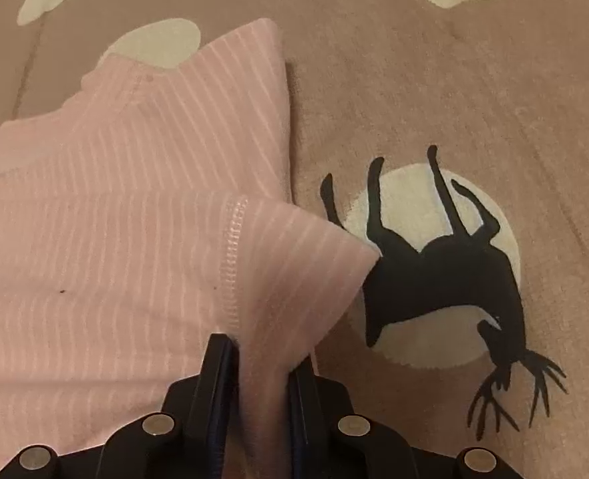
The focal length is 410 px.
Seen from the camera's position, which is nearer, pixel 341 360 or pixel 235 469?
pixel 235 469

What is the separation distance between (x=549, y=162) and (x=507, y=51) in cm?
6.9

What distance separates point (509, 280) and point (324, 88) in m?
0.109

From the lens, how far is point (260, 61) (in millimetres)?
143

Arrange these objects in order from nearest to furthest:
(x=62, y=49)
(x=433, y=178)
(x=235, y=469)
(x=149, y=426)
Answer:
(x=149, y=426), (x=235, y=469), (x=433, y=178), (x=62, y=49)

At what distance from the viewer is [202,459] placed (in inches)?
2.60

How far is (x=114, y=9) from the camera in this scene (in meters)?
0.233

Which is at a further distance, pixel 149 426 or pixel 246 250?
pixel 246 250

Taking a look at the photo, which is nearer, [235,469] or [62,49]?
[235,469]

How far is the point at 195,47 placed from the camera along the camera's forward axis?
199mm

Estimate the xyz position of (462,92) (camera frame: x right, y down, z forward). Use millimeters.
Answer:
(75, -64, 164)

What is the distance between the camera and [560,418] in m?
0.104

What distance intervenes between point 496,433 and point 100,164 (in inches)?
7.04

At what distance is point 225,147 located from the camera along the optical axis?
138mm

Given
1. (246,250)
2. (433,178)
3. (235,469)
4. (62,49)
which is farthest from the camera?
(62,49)

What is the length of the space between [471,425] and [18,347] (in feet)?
0.498

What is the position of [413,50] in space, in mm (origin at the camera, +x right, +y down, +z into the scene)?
(58, -90, 178)

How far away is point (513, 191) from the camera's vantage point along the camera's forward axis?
0.141 metres

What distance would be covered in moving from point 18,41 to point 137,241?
25.4 centimetres

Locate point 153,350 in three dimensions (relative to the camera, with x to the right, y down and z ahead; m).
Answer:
(-0.042, 0.033, 0.115)

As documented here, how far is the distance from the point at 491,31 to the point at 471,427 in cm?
18.9

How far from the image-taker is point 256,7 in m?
0.208

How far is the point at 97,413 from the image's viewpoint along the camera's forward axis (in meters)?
0.106
